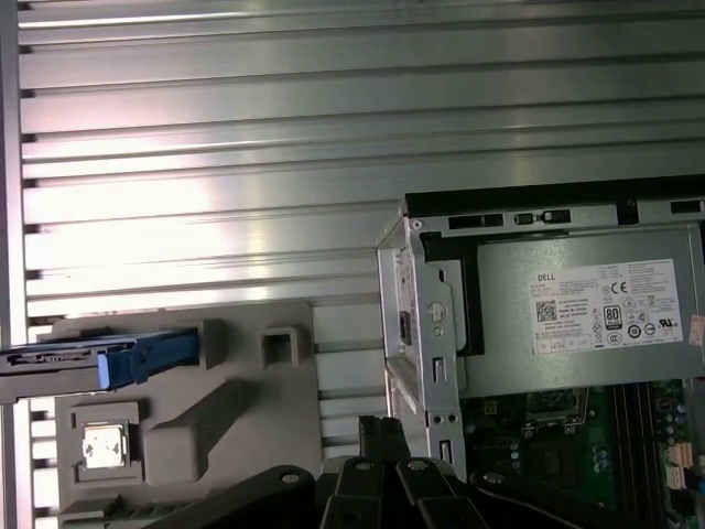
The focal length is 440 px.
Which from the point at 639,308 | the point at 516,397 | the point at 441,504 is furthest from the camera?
the point at 516,397

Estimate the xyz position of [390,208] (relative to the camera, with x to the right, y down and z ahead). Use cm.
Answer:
(3.3, -5.3, 38.0)

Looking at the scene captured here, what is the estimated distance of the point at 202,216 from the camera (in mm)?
375

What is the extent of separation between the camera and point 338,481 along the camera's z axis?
10.2 cm

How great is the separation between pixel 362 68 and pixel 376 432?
33.5 cm

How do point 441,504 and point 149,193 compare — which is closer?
point 441,504

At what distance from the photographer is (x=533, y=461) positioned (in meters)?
0.35

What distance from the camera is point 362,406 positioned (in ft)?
1.21

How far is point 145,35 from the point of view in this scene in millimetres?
382

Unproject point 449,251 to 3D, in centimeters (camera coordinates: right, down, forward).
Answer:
(4.6, -0.9, 20.8)

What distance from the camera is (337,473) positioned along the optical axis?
0.355 ft

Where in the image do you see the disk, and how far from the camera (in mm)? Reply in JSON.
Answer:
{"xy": [106, 363], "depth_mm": 204}

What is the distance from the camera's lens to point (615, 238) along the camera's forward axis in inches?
8.69

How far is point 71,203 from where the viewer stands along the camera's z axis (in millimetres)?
373

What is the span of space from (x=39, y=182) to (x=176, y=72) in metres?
0.15

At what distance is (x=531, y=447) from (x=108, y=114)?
0.46 metres

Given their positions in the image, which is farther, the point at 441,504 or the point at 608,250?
the point at 608,250

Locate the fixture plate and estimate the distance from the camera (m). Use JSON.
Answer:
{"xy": [219, 424], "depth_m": 0.286}

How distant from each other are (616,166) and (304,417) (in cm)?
35.2
